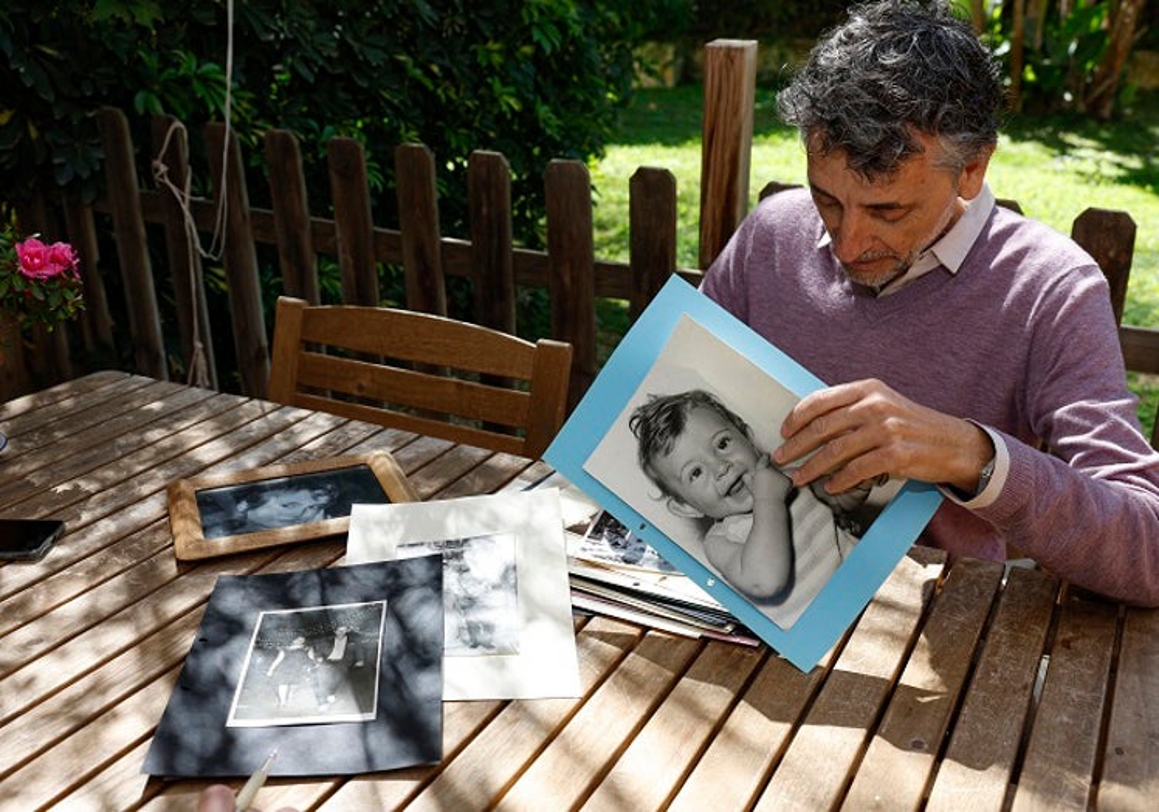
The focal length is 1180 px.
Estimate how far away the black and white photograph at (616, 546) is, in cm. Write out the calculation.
Edge pixels: (567, 547), (676, 571)
Physical span ≈ 17.3 cm
Apparent span = √((676 − 567)² + (571 − 547)²) = 112 px
Depth = focal length × physical span / apparent span = 1180 × 17.3 / 112 = 182.3 cm
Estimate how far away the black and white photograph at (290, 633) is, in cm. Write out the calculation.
Edge pixels: (145, 756), (442, 754)
Physical span ≈ 38.2 cm
Apparent span = √((442 − 145)² + (756 − 754)²) = 297 px
Depth = focal length × physical span / apparent span = 1180 × 38.2 / 297 = 151.8 cm
